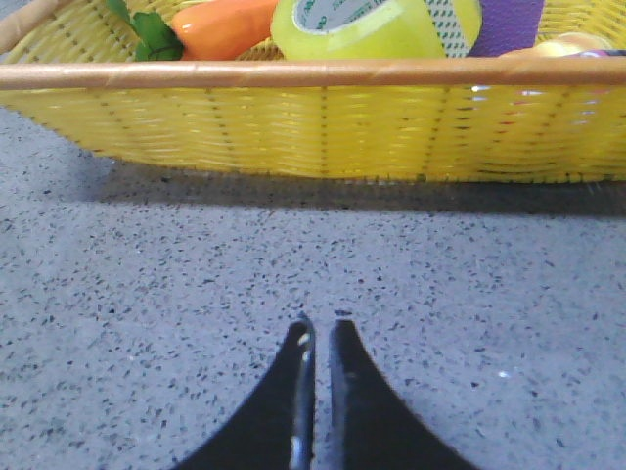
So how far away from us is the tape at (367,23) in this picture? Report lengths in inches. Approx. 9.2 in
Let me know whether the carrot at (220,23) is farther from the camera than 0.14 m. Yes
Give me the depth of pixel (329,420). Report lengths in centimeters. Approx. 10.8 cm
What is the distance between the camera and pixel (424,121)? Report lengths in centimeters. Approx. 19.5 cm
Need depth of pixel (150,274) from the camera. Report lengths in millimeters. Approx. 199 mm
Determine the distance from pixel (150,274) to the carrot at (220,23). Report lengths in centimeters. Approx. 20.5 cm
